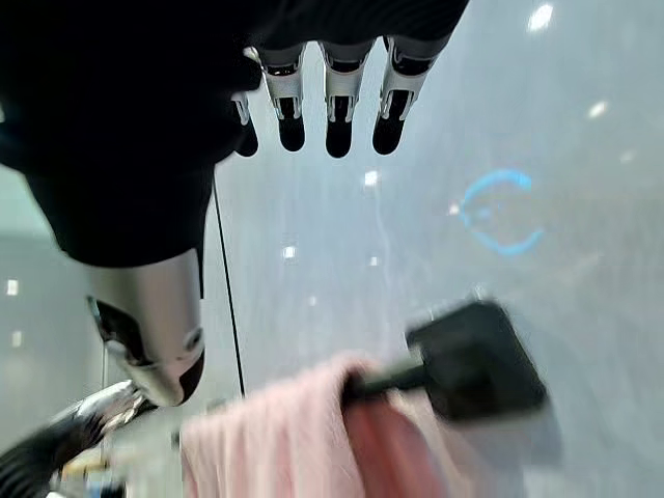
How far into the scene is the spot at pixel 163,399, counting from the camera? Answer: approximately 9.7 centimetres
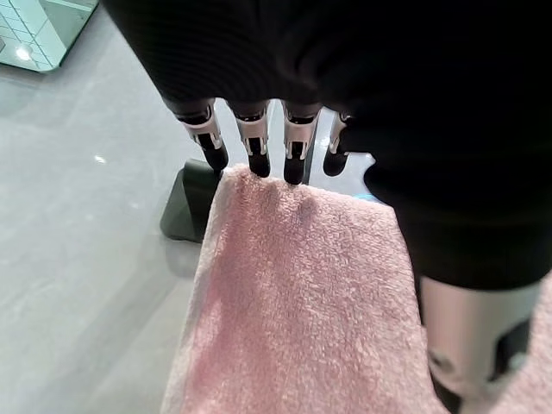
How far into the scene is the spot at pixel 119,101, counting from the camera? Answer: approximately 28.1 centimetres
